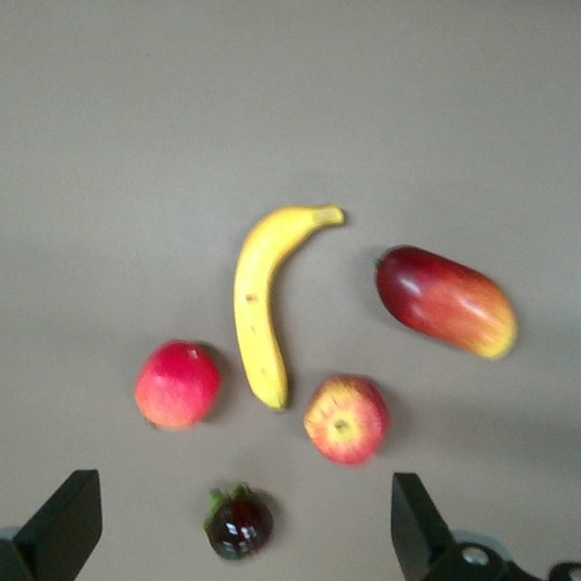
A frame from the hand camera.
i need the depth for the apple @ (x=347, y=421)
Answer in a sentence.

Seen from the camera, the apple @ (x=347, y=421) lies at a depth of 39.7 cm.

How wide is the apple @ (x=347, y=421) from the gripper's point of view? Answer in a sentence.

The width of the apple @ (x=347, y=421) is 6.7 cm.

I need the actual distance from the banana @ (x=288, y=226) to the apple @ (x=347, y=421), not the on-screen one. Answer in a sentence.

The vector from the banana @ (x=288, y=226) to the apple @ (x=347, y=421) has a length of 17.1 cm.

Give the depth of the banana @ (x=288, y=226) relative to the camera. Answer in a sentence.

The range from the camera to the banana @ (x=288, y=226) is 42.9 cm.

